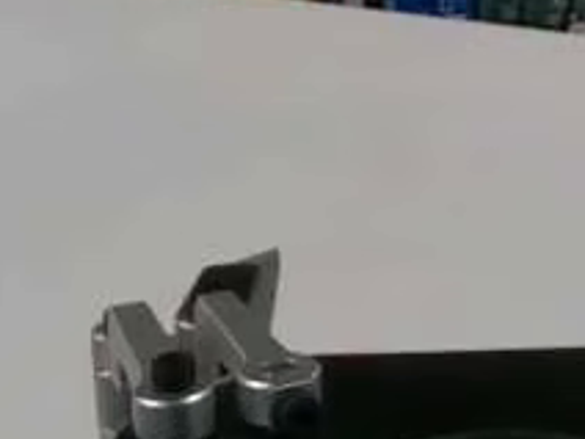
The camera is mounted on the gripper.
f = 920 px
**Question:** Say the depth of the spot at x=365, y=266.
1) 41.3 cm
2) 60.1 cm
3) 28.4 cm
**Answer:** 1

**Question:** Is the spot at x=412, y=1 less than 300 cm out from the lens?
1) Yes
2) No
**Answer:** 1

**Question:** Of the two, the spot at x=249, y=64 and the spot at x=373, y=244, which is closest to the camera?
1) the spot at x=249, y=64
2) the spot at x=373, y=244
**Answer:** 2

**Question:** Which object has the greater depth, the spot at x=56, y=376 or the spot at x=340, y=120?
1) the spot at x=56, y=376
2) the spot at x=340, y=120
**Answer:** 2

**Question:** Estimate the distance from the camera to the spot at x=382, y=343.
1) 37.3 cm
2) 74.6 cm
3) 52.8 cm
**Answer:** 1

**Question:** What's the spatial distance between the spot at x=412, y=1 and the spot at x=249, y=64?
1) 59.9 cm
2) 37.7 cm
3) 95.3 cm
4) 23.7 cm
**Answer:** 3

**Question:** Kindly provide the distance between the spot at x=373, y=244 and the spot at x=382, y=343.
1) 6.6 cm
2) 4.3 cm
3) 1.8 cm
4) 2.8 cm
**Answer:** 1

